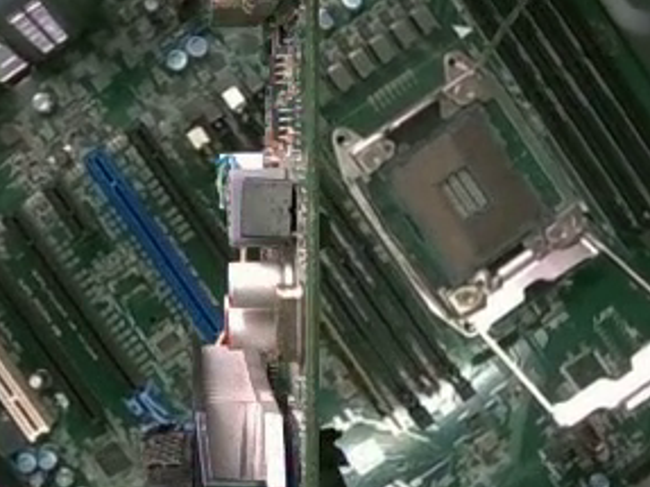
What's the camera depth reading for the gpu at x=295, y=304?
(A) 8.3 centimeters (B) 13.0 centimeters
B
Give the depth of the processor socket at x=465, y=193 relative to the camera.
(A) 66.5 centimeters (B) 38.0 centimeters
B
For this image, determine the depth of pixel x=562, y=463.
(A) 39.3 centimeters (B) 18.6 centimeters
A
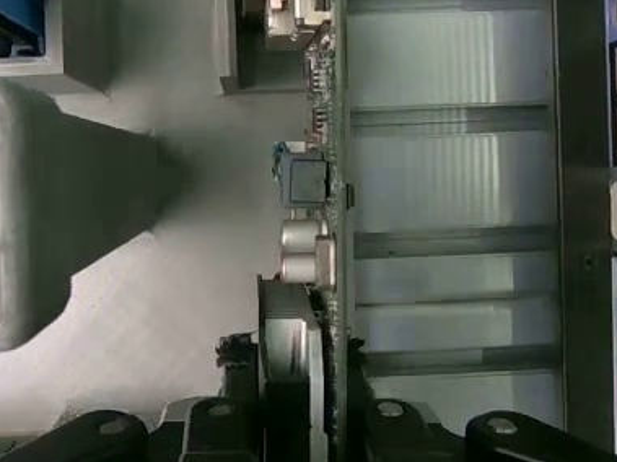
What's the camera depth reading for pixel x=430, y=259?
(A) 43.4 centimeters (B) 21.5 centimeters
B
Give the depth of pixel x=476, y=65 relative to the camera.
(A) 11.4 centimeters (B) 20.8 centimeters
B
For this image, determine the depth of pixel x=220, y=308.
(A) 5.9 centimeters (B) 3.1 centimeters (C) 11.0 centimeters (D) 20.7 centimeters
D
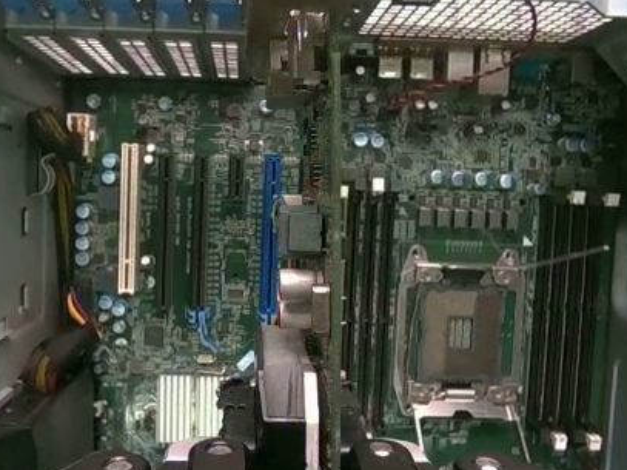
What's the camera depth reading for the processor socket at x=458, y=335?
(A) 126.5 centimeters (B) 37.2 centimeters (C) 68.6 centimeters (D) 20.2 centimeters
B
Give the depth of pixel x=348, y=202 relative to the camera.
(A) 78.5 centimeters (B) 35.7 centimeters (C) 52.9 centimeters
B
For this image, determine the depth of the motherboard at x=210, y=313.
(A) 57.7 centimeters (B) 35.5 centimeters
B
